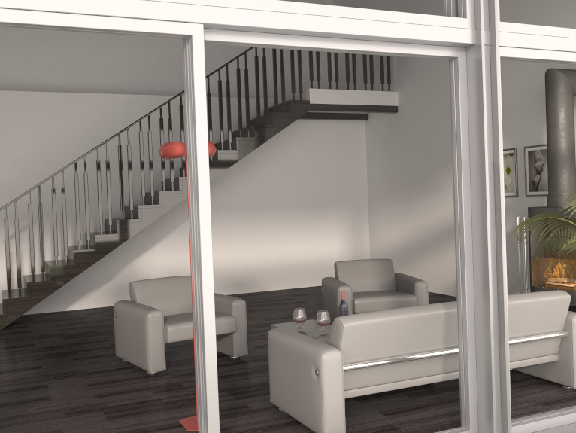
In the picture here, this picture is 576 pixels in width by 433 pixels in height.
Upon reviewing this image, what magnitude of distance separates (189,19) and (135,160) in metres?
6.83

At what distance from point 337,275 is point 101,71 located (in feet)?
17.9

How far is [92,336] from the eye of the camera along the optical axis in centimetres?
728

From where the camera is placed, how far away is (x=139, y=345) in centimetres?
562

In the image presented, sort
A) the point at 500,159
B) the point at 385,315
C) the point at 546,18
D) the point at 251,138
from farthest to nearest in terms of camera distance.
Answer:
the point at 251,138
the point at 546,18
the point at 385,315
the point at 500,159

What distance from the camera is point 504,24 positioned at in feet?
12.2

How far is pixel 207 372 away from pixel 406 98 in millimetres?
7673

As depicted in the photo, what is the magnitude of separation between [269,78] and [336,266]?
5.18 metres

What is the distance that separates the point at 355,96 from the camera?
989cm

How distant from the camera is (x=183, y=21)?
2.97 meters

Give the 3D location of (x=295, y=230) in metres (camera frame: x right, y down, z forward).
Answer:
(0.13, 0.23, 10.61)

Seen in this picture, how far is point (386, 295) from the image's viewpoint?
262 inches

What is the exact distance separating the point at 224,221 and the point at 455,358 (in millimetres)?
6229

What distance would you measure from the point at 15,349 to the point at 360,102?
582 centimetres

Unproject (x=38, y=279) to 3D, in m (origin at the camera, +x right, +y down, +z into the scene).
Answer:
(-3.11, 0.79, 8.36)

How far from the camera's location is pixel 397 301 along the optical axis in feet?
21.7

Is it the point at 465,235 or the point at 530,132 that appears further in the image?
the point at 530,132

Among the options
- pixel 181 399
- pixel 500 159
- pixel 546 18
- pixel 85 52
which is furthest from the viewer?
pixel 85 52

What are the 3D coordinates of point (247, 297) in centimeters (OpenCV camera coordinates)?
(-59, 119, 978)

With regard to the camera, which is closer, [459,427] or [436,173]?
[459,427]

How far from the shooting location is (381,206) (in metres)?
10.8

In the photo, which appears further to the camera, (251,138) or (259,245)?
(259,245)

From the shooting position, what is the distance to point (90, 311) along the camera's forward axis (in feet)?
29.8
